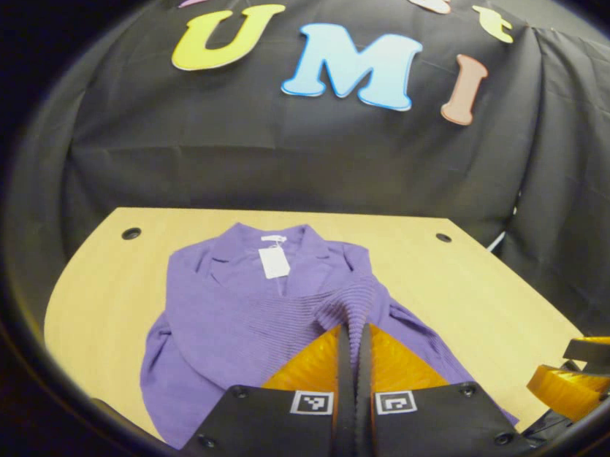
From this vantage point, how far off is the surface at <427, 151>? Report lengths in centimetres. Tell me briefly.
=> Roughly 67.9 cm.
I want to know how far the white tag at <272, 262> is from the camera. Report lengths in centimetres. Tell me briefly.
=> 48.8 cm.
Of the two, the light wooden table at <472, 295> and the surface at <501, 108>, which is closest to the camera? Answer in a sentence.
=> It looks like the light wooden table at <472, 295> is nearer.
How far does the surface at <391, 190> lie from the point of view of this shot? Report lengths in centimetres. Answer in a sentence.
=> It's roughly 75.5 cm from the lens.
